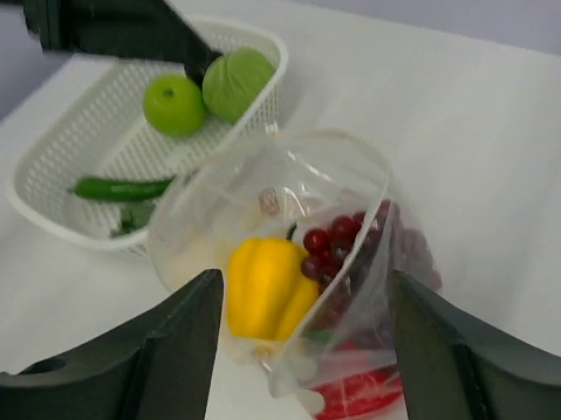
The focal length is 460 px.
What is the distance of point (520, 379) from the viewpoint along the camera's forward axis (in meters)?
0.061

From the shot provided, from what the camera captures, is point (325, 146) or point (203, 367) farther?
point (325, 146)

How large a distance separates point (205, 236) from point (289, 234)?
0.215 feet

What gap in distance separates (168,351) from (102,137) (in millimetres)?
604

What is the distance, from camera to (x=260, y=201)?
35.4cm

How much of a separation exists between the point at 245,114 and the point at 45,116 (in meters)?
0.391

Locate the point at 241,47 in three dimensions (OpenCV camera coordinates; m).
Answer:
(-0.049, -0.208, 0.594)

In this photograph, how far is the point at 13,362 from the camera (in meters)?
0.512

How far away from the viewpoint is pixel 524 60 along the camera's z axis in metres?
0.598

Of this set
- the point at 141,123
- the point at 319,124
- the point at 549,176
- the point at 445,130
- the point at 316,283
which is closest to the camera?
the point at 316,283

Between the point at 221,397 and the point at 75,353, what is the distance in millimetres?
392

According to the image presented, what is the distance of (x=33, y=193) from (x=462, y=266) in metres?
0.499

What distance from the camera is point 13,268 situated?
0.585 metres

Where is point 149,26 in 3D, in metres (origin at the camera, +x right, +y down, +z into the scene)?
(-0.073, -0.103, 0.263)

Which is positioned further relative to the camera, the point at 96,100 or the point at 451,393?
the point at 96,100

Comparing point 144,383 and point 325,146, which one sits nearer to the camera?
point 144,383

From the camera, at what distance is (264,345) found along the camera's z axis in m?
0.339

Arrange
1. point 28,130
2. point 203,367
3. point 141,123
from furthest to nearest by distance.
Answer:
1. point 28,130
2. point 141,123
3. point 203,367

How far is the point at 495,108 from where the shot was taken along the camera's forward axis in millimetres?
564

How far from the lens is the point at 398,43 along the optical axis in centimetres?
66.5

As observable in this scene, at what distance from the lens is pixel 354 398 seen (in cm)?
34.3

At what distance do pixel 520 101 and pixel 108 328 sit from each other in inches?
22.14

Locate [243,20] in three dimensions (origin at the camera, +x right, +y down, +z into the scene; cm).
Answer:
(-6.1, -31.5, 77.2)
